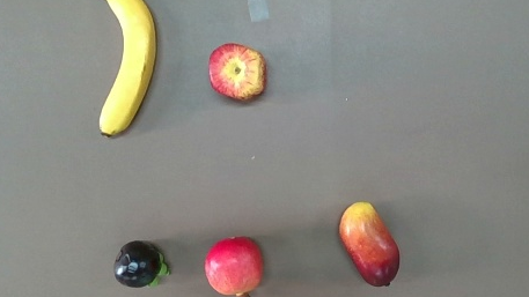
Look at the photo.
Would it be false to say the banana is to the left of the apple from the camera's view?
no
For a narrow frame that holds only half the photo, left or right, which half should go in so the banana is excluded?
right
